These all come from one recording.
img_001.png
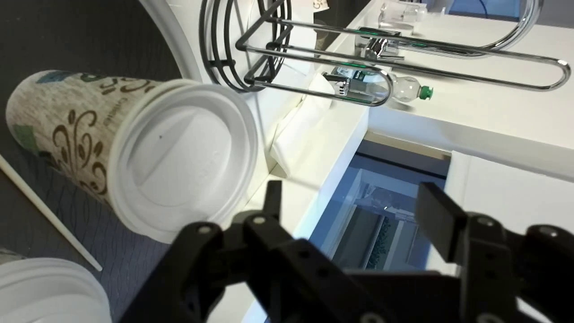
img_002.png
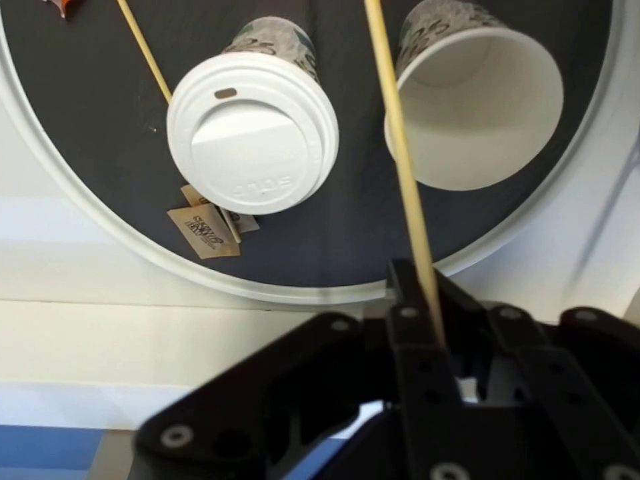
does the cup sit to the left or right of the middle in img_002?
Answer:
right
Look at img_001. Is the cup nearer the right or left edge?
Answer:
left
